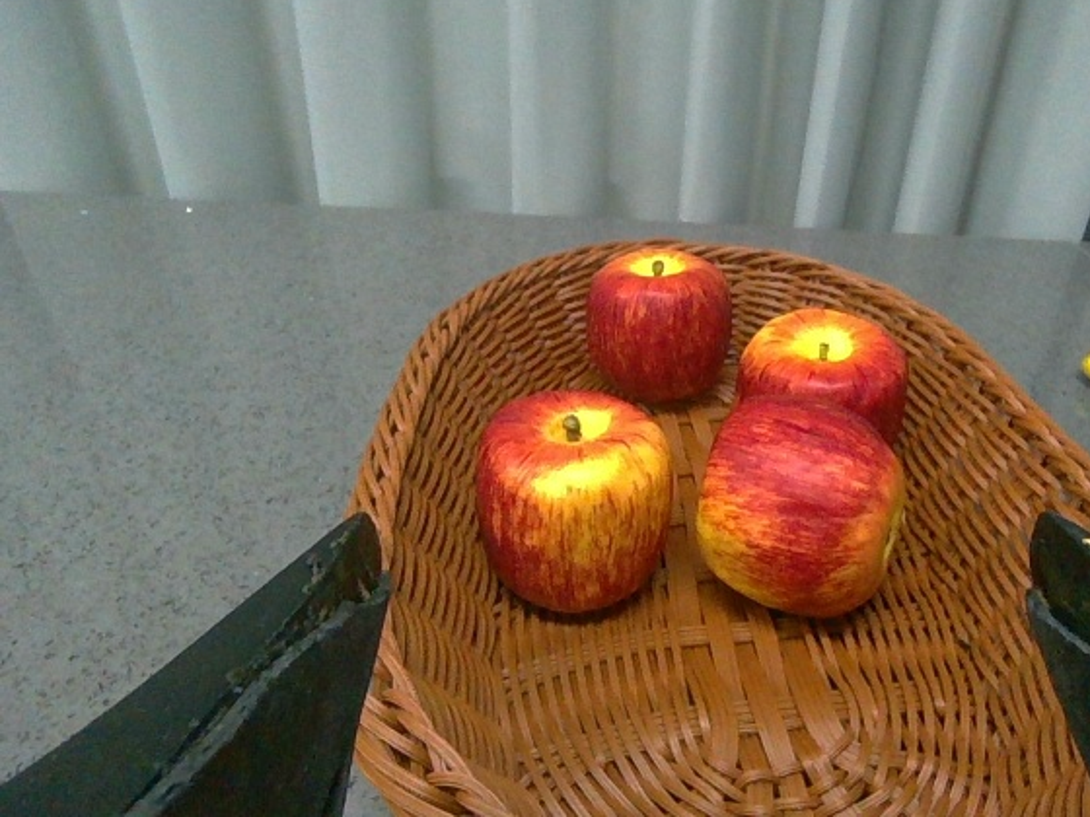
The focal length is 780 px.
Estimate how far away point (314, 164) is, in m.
0.665
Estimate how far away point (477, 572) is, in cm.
26.8
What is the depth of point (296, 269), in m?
0.543
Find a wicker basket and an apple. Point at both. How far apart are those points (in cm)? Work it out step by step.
Wicker basket: pixel (686, 701), depth: about 23.8 cm
Apple: pixel (573, 465), depth: about 23.9 cm
Gap across the image: about 8.0 cm
Depth gap = 23.9 - 23.8 = 0.1 cm
Distance = sqrt(gap across the image^2 + depth gap^2) = sqrt(8.0^2 + 0.1^2) = 8.0 cm
